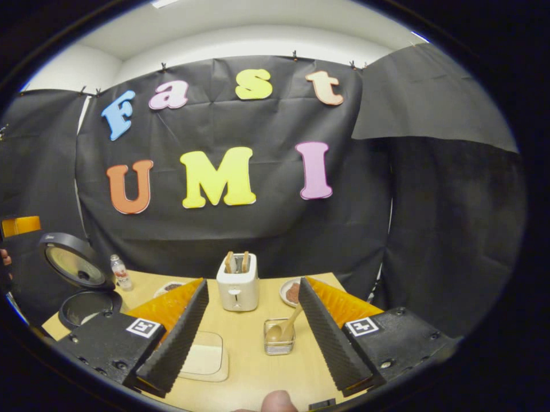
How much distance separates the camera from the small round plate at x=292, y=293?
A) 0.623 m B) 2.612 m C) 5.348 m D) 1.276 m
A) 0.623 m
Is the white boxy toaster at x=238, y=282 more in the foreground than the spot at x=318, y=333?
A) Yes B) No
B) No
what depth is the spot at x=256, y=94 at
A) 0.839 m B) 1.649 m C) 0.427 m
A) 0.839 m
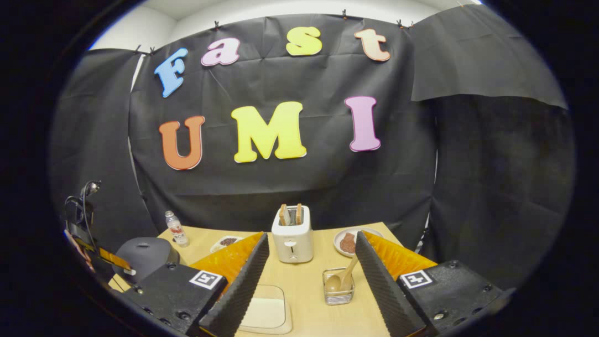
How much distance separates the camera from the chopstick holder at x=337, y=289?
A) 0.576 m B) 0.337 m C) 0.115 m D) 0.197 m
B) 0.337 m
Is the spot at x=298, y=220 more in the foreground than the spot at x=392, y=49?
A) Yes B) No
A) Yes
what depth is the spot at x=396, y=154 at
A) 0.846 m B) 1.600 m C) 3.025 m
A) 0.846 m
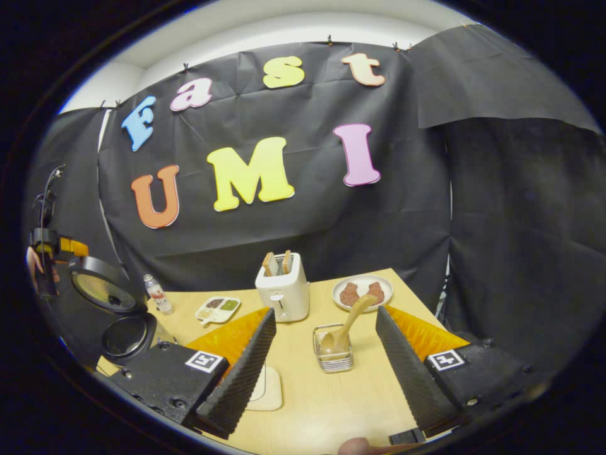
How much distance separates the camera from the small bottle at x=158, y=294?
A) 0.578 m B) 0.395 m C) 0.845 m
A) 0.578 m
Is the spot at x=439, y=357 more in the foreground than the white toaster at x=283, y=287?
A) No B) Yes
B) Yes
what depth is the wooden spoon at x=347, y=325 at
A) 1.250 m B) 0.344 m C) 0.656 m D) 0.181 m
B) 0.344 m
